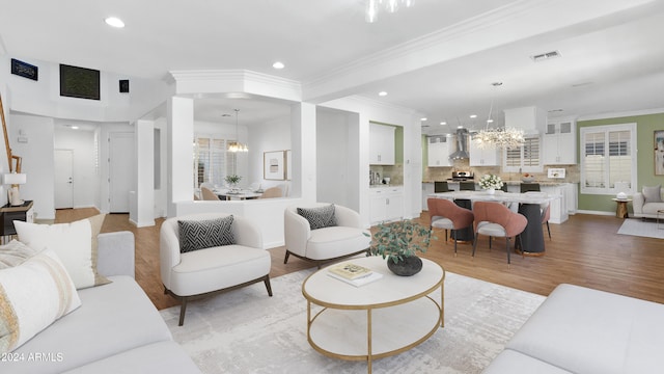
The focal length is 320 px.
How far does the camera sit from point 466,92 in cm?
583

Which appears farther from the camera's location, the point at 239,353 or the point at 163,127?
the point at 163,127

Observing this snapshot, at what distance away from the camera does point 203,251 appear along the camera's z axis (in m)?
2.94

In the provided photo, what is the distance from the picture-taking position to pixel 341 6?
9.35 feet

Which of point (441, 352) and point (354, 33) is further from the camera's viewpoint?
point (354, 33)

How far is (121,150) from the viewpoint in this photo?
8.18 meters

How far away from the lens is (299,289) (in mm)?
3207

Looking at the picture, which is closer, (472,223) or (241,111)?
(472,223)

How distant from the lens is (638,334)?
140cm

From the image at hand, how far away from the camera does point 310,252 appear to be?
11.8 feet

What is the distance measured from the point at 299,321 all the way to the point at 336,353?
2.25ft

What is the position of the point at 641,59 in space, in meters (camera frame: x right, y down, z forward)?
(3.97, -1.63, 4.14)

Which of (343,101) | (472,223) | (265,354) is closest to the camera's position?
(265,354)

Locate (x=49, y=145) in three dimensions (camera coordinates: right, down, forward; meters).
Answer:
(-6.46, -0.94, 7.38)

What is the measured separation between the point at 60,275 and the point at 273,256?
9.80 feet

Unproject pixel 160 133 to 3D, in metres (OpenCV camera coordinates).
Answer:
(-4.22, -1.31, 7.94)

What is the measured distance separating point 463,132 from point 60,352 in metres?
10.5

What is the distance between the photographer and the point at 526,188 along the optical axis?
302 inches

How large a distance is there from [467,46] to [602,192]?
7.61m

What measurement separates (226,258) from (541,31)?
10.8 feet

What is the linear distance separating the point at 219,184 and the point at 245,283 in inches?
293

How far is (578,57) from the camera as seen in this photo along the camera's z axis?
4066mm

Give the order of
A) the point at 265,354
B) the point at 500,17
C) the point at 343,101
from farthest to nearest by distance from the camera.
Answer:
1. the point at 343,101
2. the point at 500,17
3. the point at 265,354
